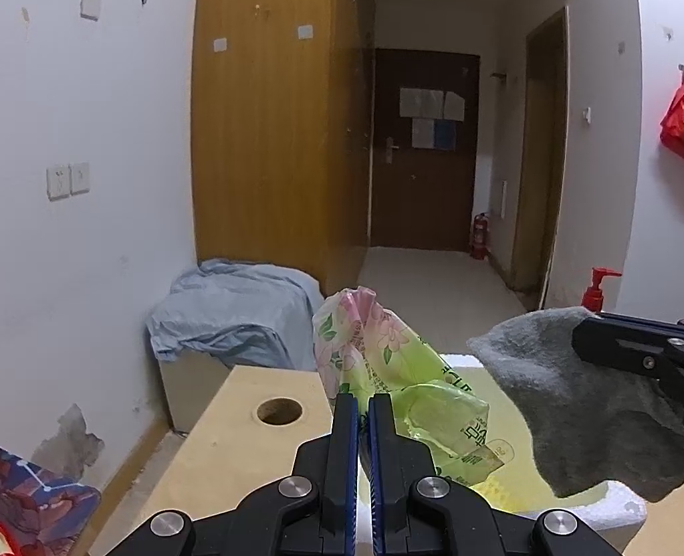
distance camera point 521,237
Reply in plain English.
From the viewpoint of this photo, point 521,237 is 291.1 cm away.
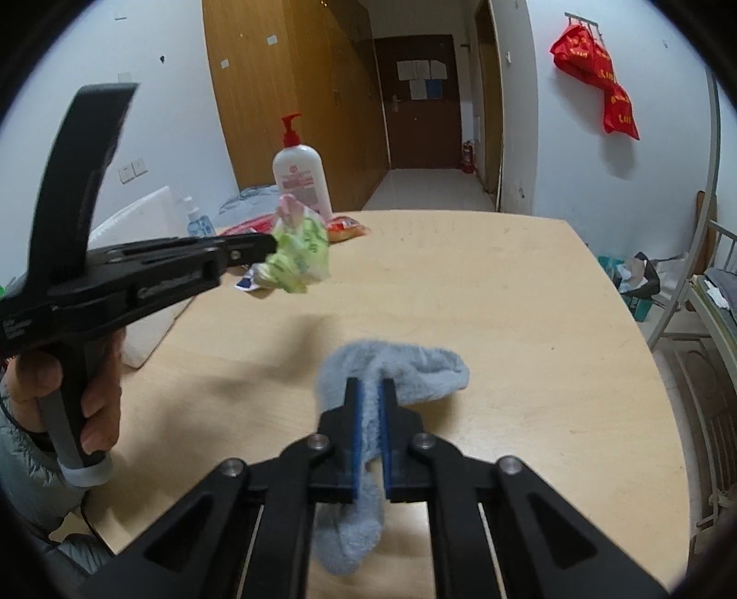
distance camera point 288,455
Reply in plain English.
From the viewpoint of this photo, point 288,455 is 7.1 cm away.
